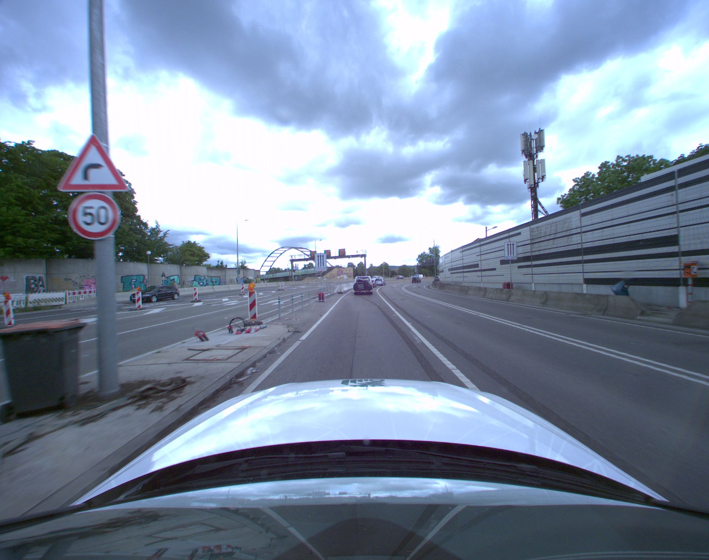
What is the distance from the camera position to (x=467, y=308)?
544 inches

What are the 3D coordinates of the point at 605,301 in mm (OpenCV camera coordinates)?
(9947, 936, 10739)

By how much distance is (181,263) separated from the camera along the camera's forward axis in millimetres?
39184

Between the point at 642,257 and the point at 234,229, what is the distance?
152ft

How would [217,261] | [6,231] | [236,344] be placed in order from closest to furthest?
[236,344] → [6,231] → [217,261]

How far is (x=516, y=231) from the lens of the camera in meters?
18.8

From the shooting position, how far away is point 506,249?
1859cm

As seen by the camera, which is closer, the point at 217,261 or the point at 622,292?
the point at 622,292

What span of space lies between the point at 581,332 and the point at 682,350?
204 centimetres

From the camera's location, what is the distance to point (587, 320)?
9.45 m

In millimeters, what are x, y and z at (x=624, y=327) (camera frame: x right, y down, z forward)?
(8042, 1463, 8045)

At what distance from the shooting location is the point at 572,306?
40.1 feet

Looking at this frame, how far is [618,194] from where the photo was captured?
11.3 meters

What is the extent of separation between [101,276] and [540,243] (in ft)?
135

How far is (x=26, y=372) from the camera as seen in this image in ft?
9.93

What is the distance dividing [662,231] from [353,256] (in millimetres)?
49366

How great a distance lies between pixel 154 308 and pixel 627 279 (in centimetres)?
2644

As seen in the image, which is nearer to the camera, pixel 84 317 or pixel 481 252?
pixel 84 317

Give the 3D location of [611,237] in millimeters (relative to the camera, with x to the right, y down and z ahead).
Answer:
(11142, -1771, 11711)

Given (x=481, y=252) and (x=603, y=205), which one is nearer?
(x=603, y=205)

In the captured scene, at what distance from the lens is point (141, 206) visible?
12.1ft

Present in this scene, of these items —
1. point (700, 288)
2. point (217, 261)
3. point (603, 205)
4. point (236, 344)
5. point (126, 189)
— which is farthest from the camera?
point (217, 261)

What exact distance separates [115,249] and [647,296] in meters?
40.9
